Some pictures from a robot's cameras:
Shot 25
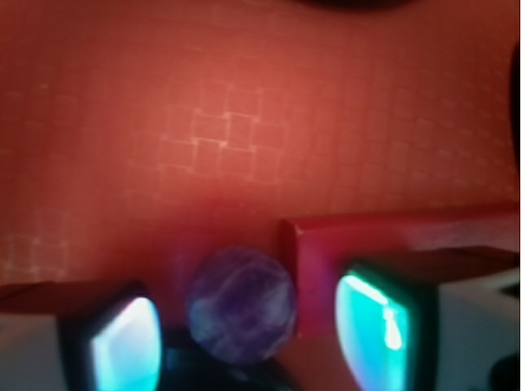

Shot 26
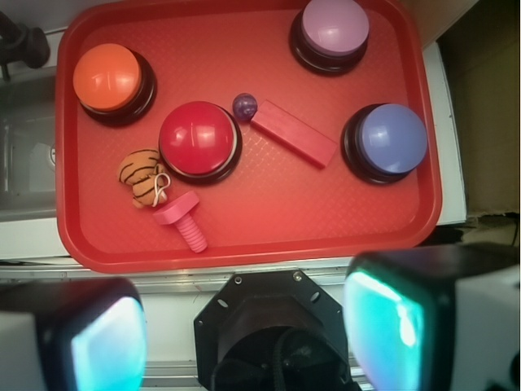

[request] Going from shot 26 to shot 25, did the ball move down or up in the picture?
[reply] Down
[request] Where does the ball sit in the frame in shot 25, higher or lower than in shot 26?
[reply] Lower
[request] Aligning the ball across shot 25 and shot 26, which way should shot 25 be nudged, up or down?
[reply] Up
